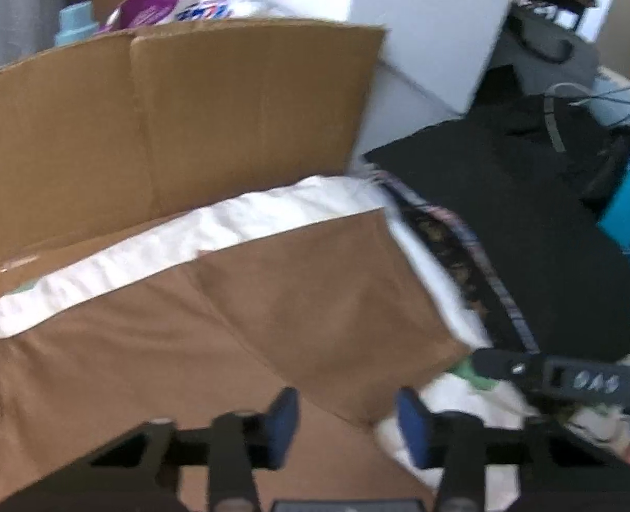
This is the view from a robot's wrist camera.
From the camera's viewpoint, is the surface at (280, 365) closer in than the surface at (172, 411)? Reply YES or NO.
NO
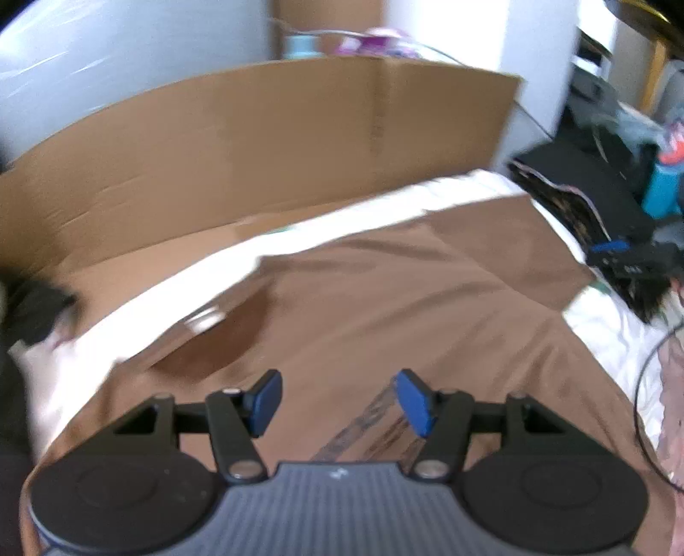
From the camera's viewpoint, is the surface at (287, 23) closer in than the surface at (274, 33)? Reply YES or NO.
NO
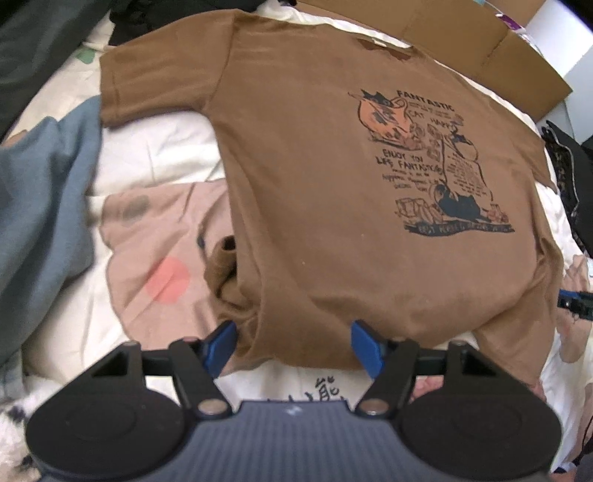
From the camera's viewpoint, is the surface at (453, 105) closer in than the surface at (414, 227)? Reply YES or NO.
NO
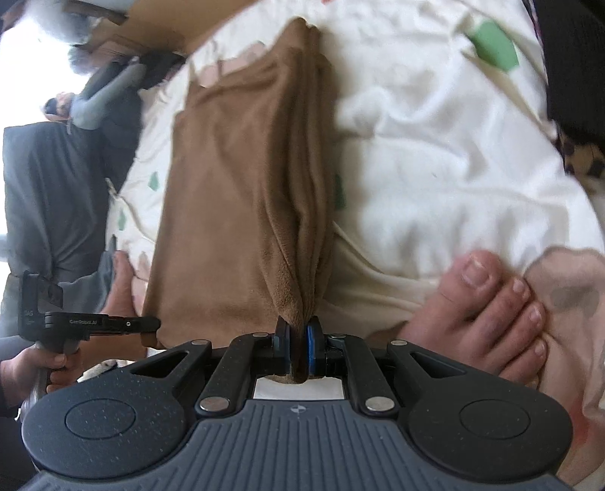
From the camera's viewpoint, is the surface at (307, 274) closer in than the surface at (167, 357)? Reply YES or NO.
NO
